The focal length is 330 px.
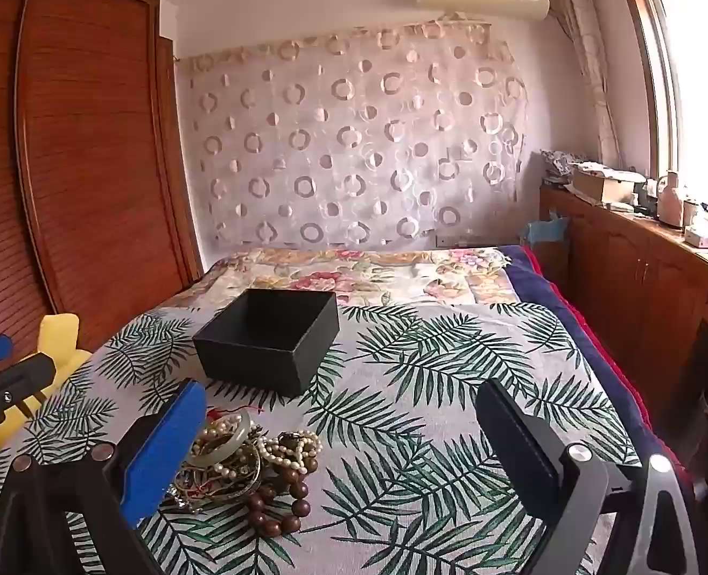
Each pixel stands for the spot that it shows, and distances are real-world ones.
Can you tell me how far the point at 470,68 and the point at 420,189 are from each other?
2.980ft

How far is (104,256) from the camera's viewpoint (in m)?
0.907

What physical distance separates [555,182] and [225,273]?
201.8 cm

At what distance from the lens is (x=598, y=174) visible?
124.7cm

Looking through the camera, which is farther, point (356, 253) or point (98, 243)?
point (356, 253)

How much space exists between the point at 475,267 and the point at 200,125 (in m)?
2.046

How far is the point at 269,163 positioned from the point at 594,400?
2.222 meters

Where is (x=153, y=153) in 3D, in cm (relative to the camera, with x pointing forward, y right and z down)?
(113.2, -84.2, -57.0)

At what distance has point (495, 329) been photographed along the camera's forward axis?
0.394m

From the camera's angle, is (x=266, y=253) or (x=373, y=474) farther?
(x=266, y=253)

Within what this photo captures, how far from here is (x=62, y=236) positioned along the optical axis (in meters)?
0.708

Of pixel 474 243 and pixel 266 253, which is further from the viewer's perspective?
pixel 474 243

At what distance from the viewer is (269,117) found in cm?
195.3

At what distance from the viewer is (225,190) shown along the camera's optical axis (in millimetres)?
2183

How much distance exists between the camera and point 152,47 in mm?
956

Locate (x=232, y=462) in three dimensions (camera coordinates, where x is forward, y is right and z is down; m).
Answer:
(0.230, -0.098, 0.142)

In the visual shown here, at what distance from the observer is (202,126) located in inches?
78.48
